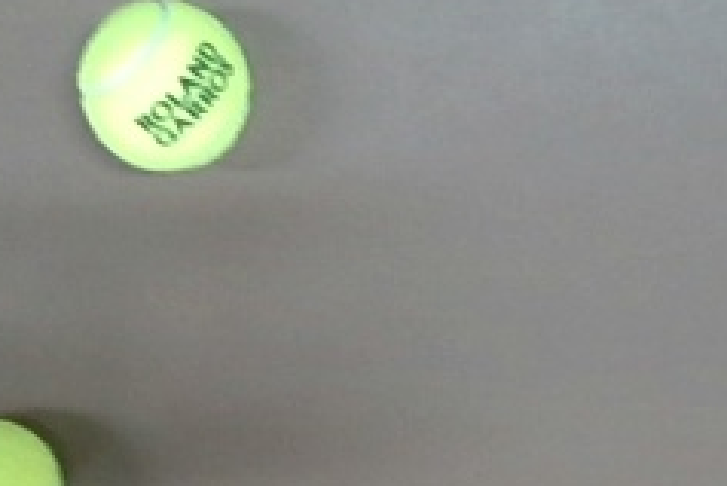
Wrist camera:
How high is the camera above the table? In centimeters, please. 52.4
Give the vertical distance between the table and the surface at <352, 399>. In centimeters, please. 0.0
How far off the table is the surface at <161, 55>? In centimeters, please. 5.2
